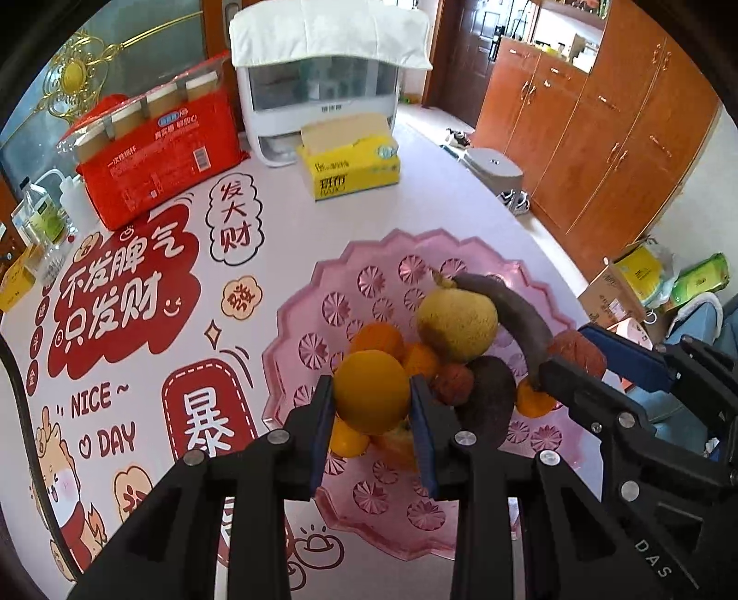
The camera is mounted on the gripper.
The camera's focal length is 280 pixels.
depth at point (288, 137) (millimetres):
371
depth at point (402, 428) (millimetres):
182
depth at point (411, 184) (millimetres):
414
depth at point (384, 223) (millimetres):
364
